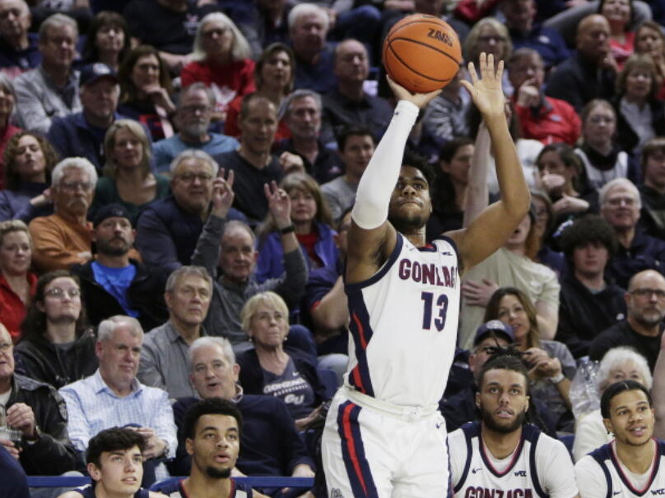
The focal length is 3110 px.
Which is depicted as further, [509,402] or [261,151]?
[261,151]

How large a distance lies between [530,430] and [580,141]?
885 cm

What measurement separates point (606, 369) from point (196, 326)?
240cm

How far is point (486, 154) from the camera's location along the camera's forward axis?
14.7m

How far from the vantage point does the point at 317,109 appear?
72.4 feet

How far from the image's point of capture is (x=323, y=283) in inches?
768

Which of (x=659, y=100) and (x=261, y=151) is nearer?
(x=261, y=151)

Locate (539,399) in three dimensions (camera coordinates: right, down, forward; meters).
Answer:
(1.16, 0.85, 17.46)

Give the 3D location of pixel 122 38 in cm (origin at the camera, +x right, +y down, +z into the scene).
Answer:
(-156, -157, 2313)

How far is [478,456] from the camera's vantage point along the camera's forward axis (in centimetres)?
1509

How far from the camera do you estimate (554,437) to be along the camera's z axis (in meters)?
16.6

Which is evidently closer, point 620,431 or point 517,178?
point 517,178

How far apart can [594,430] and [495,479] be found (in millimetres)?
1233

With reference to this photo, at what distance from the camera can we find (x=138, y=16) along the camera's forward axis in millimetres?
25011

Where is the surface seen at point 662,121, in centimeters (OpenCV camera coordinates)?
(262, -102, 2465)

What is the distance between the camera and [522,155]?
2270 cm

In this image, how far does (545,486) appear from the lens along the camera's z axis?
14.9 meters

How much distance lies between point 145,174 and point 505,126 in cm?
856

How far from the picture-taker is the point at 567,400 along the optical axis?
1763 cm

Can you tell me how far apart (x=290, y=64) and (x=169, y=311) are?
16.6 ft

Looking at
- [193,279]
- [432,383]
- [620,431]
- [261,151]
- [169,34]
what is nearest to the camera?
[432,383]

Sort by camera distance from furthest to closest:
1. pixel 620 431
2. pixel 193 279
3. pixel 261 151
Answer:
pixel 261 151
pixel 193 279
pixel 620 431

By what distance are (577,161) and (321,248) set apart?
2.67 meters
